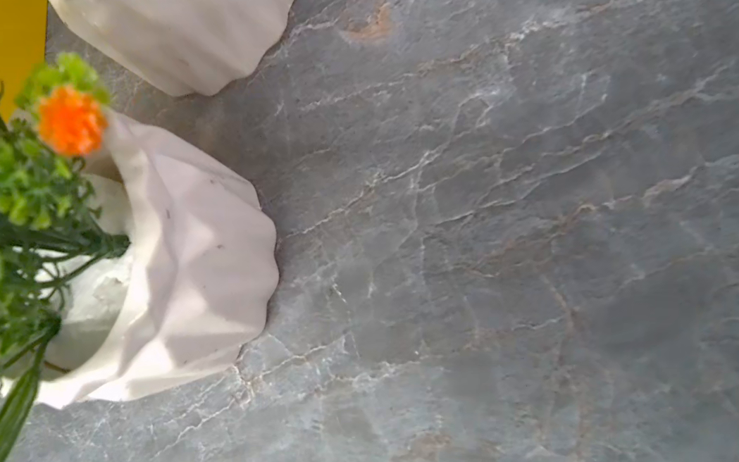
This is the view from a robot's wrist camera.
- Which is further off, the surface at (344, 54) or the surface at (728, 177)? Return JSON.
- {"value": "surface at (344, 54)"}
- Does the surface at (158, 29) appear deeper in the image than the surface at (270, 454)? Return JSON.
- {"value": false}
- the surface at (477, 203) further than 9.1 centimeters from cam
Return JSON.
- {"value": true}
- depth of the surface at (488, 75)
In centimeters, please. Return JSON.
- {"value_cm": 18.5}
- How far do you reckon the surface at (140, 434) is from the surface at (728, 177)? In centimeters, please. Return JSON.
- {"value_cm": 22.4}
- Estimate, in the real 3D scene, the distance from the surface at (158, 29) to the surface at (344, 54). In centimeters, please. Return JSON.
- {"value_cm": 7.4}
